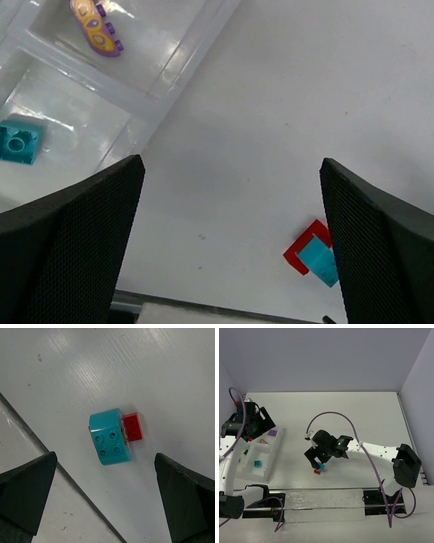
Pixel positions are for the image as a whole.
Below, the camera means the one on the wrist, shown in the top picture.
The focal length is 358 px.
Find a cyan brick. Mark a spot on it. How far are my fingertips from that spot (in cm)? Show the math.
Where the fingertips would meet: at (230, 161), depth ≈ 14.9 cm
Cyan brick: at (16, 141), depth ≈ 30.5 cm
Forward = object depth - fingertip depth = 30.5 - 14.9 = 15.6 cm
Right of the fingertips ≈ -19.1 cm
Down from the fingertips ≈ 0.2 cm
Straight-line distance = √(forward² + right² + down²) = √(15.6² + (-19.1)² + 0.2²) = 24.7 cm
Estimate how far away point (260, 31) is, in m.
0.372
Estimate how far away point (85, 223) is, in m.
0.098
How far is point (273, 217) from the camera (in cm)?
42.8
